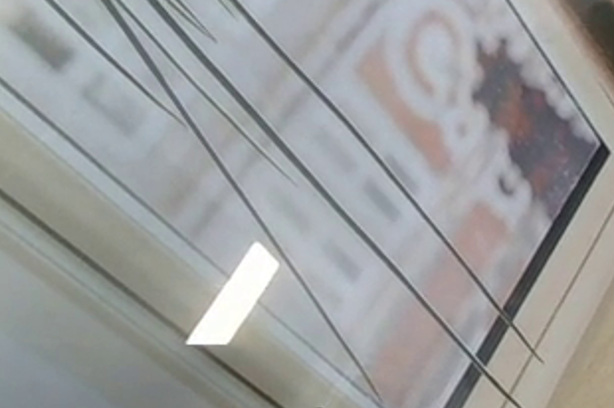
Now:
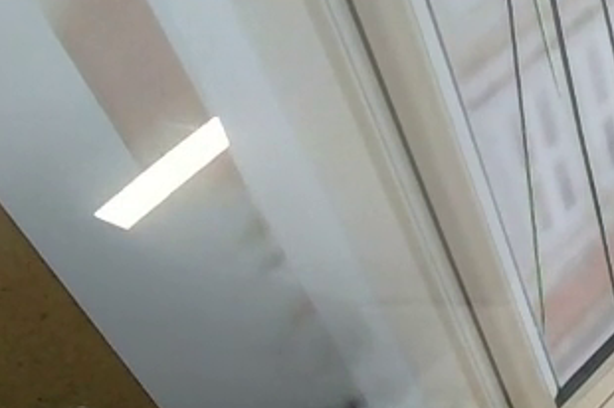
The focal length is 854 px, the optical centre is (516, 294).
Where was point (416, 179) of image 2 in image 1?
[156, 315]
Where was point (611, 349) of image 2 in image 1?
[469, 386]
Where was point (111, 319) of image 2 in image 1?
out of view
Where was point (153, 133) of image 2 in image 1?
out of view
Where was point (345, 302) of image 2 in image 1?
out of view
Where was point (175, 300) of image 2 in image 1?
out of view
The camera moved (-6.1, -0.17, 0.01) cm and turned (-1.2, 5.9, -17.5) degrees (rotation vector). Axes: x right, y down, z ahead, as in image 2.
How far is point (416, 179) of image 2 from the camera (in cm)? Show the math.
Same point in image 1: (156, 315)
Lens distortion: small
Without the rotation = (156, 315) rotated by (1.2, -5.9, 17.5) degrees = (62, 169)
Shift in x = 62 − 416 = -354 px
Pixels from centre = 62 − 516 = -454 px
Depth = (focal length × move right − pixels from centre × move ahead) / shift = (854 × (-6.1) − (-454) × 0.01) / (-354) = (-5209.4 − (-4.54)) / (-354) = -5204.86 / (-354) = 14.7 cm
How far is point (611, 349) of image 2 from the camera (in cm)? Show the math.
Same point in image 1: (469, 386)
Lens distortion: small
Without the rotation = (469, 386) rotated by (1.2, -5.9, 17.5) degrees = (358, 337)
Shift in x = 358 − 611 = -253 px
Pixels from centre = 358 − 516 = -158 px
Depth = (focal length × move right − pixels from centre × move ahead) / shift = (854 × (-6.1) − (-158) × 0.01) / (-253) = (-5209.4 − (-1.58)) / (-253) = -5207.82 / (-253) = 20.6 cm
